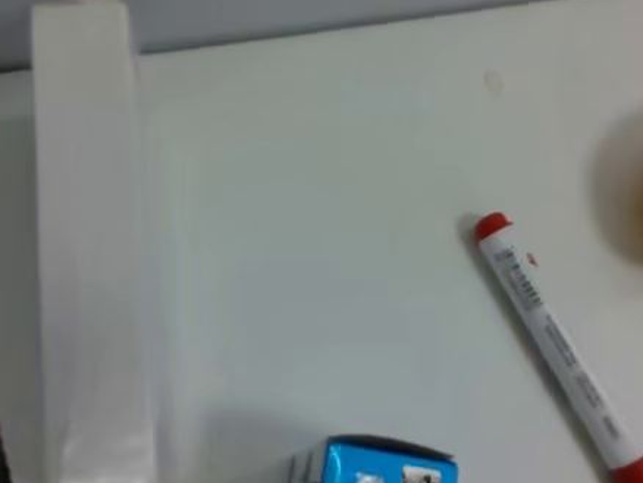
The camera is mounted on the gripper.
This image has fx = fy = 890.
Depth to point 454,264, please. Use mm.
340
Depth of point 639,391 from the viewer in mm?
337
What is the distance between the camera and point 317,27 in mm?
361
